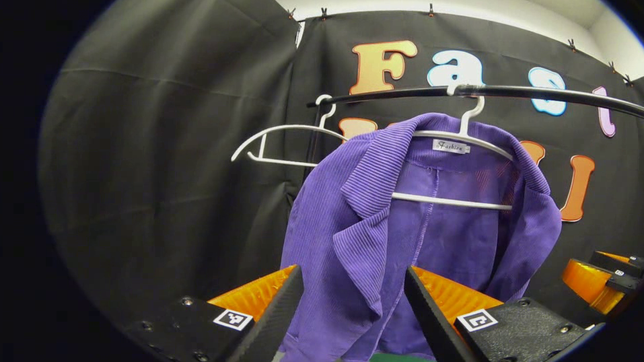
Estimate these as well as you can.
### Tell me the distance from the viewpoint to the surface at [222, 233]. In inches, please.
~28.2 inches

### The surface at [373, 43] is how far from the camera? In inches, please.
~28.1 inches

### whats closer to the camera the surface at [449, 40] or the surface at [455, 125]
The surface at [455, 125]

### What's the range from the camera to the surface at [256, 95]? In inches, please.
~29.5 inches

